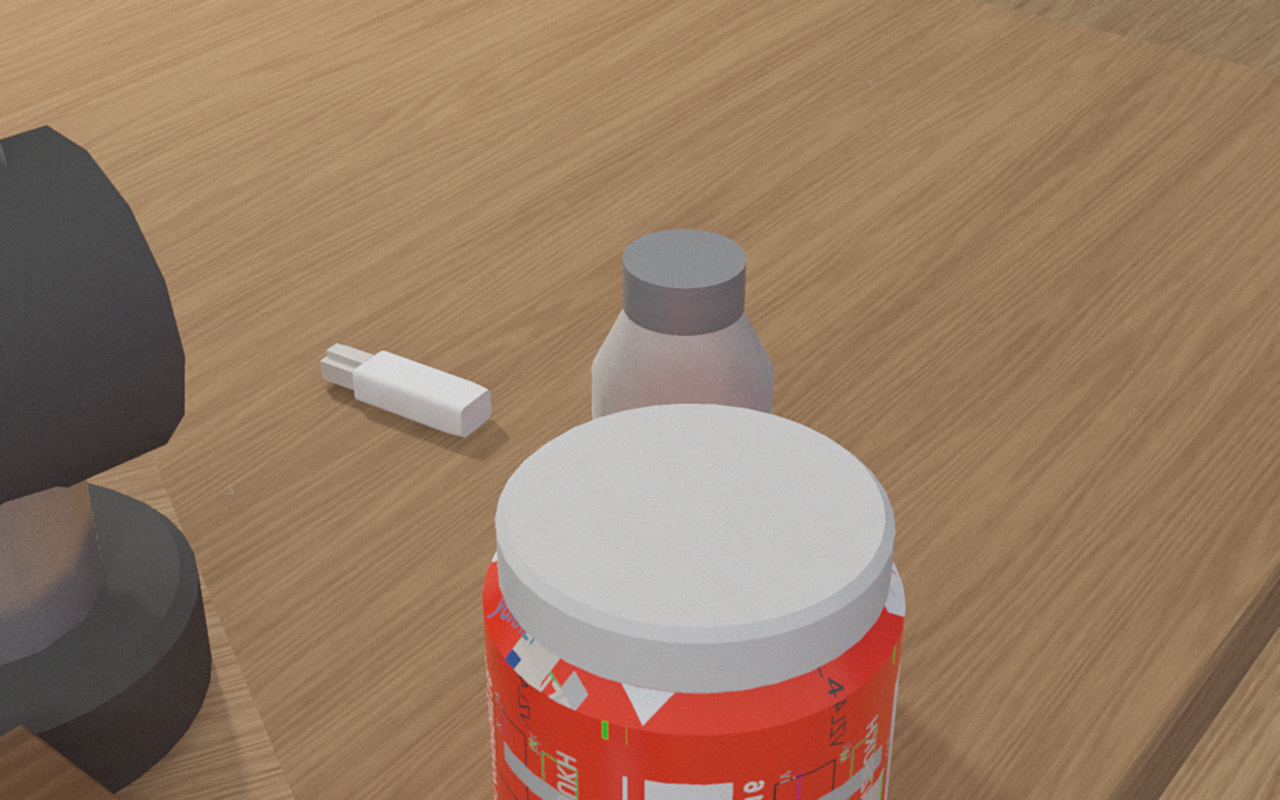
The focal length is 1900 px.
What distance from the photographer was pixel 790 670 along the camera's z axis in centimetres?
33.3

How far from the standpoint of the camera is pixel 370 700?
0.478 metres

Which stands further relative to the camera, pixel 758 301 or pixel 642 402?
pixel 758 301

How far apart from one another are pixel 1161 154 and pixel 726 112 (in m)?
0.175

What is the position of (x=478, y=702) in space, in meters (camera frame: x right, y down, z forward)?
(-0.041, 0.076, 0.478)

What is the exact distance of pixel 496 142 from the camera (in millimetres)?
757

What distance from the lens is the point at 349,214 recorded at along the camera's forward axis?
70.4cm

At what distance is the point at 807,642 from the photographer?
1.086ft

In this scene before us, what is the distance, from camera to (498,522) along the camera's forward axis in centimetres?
35.3

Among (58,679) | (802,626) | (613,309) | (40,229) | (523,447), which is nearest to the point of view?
(802,626)

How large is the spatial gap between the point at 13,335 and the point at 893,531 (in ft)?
0.612

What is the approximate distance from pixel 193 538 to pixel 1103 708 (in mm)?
252

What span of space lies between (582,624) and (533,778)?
0.042 m

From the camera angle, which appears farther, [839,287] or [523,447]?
[839,287]

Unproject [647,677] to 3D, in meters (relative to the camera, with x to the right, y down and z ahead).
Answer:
(0.001, 0.048, 0.330)

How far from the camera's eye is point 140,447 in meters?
0.439

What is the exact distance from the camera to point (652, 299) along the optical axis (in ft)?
1.474

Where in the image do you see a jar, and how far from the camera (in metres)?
(692, 614), 0.328 metres
